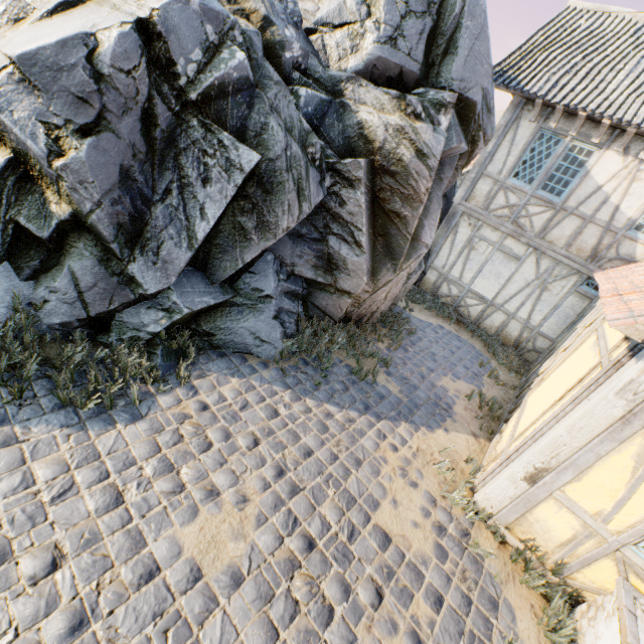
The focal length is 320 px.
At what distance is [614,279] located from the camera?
5.61 meters

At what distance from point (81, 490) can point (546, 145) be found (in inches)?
443

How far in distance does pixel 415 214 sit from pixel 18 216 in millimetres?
5894

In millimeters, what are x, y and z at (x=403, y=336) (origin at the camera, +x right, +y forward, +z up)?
(1851, 7359, -333)

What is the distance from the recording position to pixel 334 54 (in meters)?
5.29

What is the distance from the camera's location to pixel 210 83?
13.7 feet

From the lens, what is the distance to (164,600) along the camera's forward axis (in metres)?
2.55

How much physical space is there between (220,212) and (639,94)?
9.62 meters

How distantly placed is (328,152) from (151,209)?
2.94m

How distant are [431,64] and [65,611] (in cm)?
845

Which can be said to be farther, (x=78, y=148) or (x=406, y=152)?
(x=406, y=152)

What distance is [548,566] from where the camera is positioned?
3977mm

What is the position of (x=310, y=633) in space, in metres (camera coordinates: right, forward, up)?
(-0.10, 2.73, -2.64)

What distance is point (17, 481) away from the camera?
9.20 ft

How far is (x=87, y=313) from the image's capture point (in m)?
4.14

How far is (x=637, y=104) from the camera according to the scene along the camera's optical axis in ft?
23.1

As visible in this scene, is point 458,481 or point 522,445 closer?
point 522,445

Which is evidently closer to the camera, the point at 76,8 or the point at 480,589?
the point at 480,589

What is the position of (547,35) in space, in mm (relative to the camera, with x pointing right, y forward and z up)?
(6177, 8805, 7828)

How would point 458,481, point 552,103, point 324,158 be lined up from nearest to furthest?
point 458,481 → point 324,158 → point 552,103

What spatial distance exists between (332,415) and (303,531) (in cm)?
174

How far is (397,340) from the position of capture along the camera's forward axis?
7.48 metres

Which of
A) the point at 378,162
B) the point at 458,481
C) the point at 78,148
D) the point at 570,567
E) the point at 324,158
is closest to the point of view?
the point at 78,148
